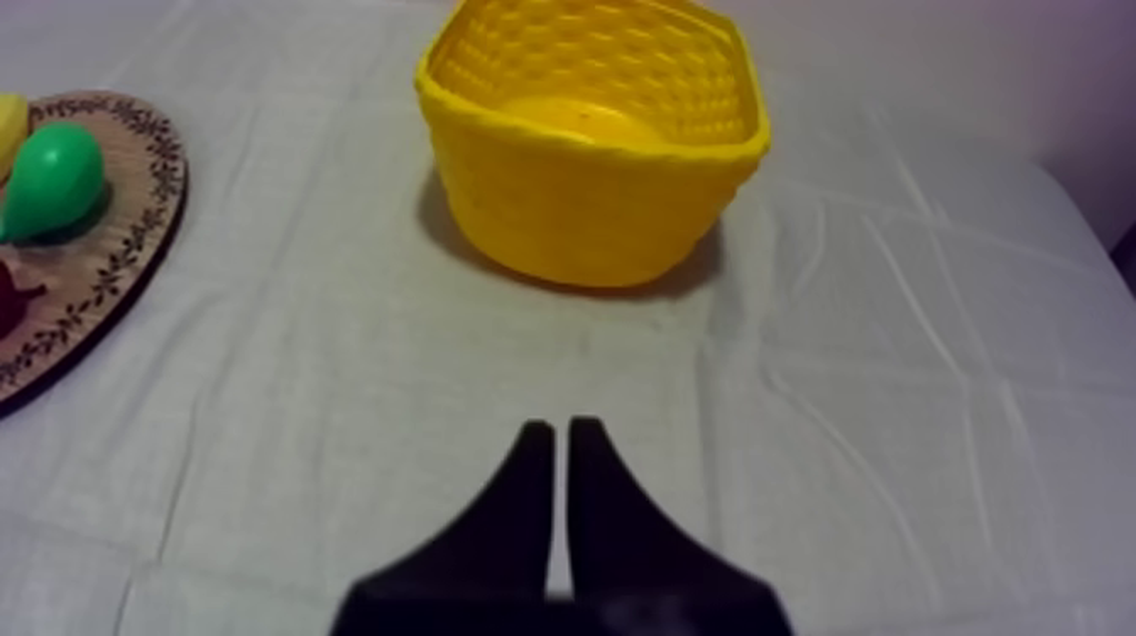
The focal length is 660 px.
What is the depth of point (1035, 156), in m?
0.656
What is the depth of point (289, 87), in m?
0.438
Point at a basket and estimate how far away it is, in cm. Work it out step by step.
Position in the image: (575, 205)
Edges: (433, 144), (770, 144)
Apparent size = 770 - 433 = 337 px
Physical size ~ 16.2 cm
Depth = focal length * physical size / apparent size = 660 * 16.2 / 337 = 31.7 cm
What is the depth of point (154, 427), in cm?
25.1
